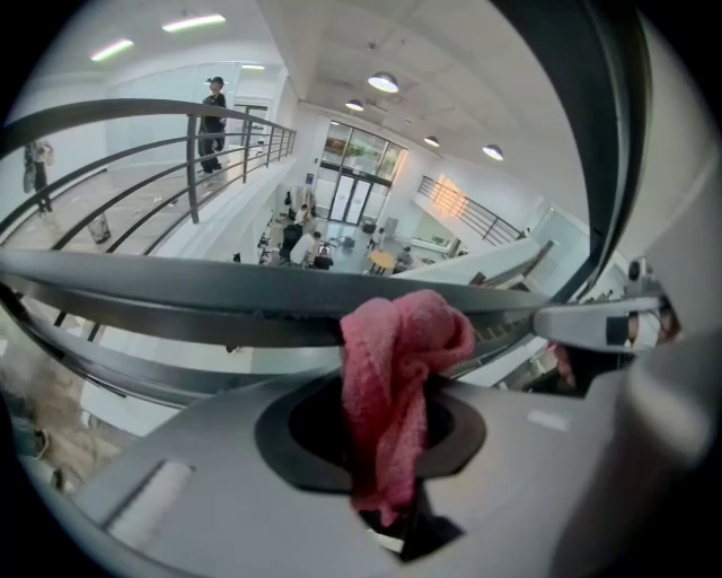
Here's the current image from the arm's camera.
point (482, 257) z-depth ... 8.4 ft
spatial distance point (441, 143) to point (482, 257) ... 19.4 ft
measured depth of point (295, 257) ... 12.3 ft
distance camera to point (293, 209) ... 21.8 ft
point (295, 257)–point (293, 209) distance ... 13.5 ft
d(point (422, 150), point (390, 186)) ... 7.3 ft
point (468, 231) or point (422, 150) nearer camera ... point (468, 231)
